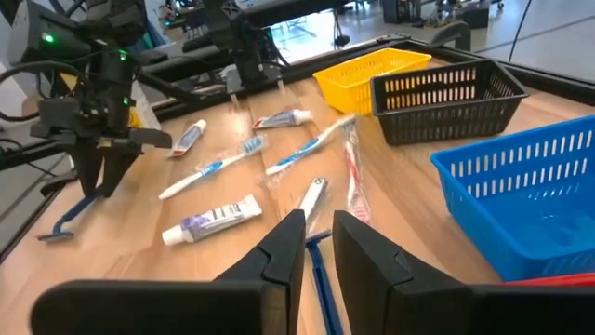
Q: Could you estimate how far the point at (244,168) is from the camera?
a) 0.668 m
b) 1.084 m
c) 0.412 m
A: c
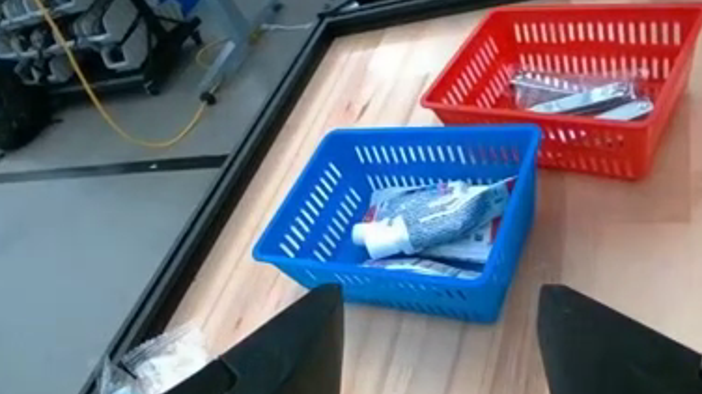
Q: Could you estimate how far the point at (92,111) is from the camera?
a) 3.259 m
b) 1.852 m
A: a
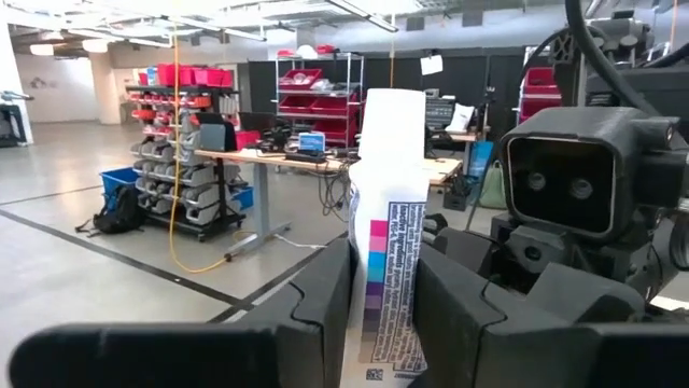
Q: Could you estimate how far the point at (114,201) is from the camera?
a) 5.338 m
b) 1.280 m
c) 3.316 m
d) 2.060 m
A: c
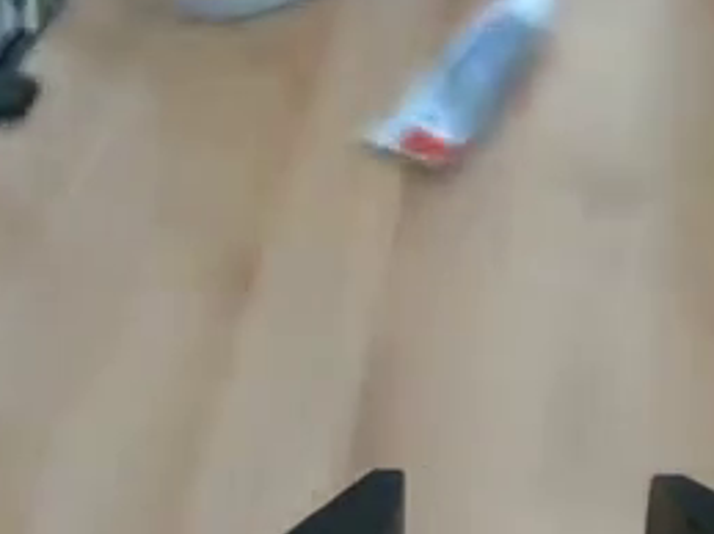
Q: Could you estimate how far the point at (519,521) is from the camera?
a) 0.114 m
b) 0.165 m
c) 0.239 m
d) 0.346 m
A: c
